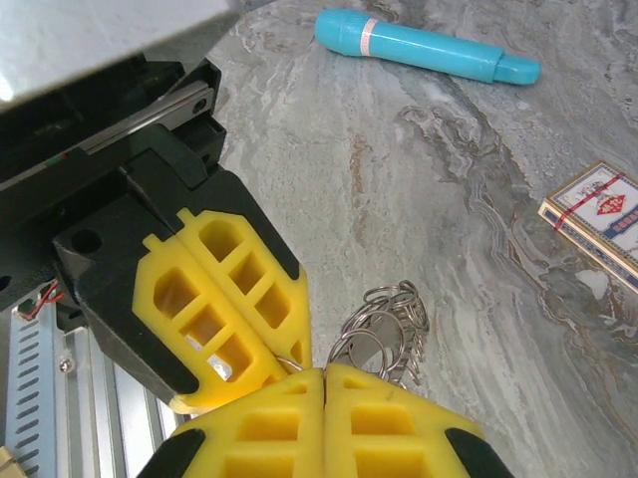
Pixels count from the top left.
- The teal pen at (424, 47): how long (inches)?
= 9.3
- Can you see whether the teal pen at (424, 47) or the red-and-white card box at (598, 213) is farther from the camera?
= teal pen
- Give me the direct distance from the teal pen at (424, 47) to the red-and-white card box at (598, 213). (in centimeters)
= 22.5
